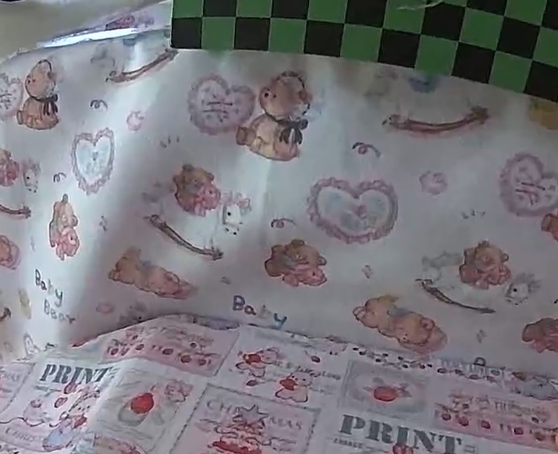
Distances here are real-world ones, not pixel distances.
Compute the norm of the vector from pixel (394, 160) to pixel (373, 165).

9 mm

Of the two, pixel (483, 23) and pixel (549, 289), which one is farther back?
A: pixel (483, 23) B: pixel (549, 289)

B

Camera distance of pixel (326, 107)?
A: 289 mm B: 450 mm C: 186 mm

C

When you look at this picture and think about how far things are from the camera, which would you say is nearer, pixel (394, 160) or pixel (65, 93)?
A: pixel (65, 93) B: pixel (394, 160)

B

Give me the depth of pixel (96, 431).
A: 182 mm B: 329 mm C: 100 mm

A

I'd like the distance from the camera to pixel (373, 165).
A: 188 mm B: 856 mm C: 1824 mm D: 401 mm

A

